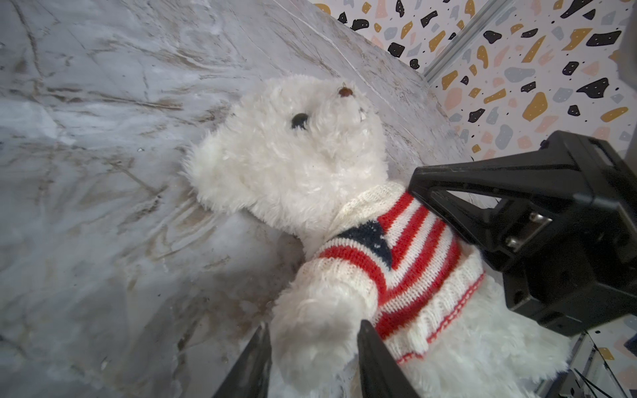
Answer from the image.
The unheld teddy bear is the target; the vertical direction the striped knit sweater at pixel (394, 250) needs to travel in the image is up.
The horizontal direction the striped knit sweater at pixel (394, 250) must move in the image to reach the unheld teddy bear is left.
